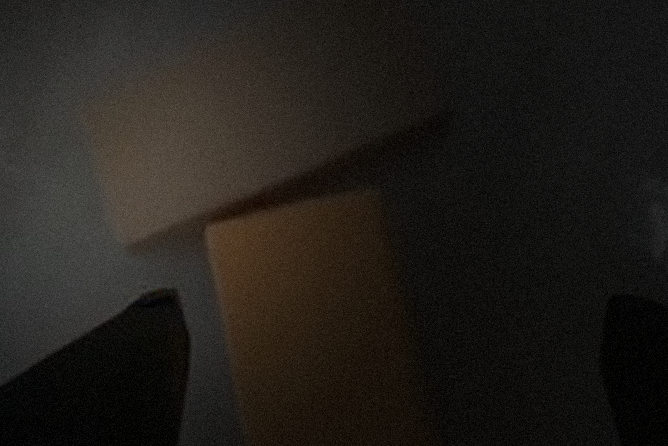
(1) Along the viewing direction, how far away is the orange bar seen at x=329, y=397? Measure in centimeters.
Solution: 13.5 cm
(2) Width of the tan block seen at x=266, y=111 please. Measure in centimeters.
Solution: 2.9 cm
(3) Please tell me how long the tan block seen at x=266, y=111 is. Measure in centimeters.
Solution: 6.2 cm
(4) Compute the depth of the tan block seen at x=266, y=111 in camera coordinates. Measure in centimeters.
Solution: 14.4 cm
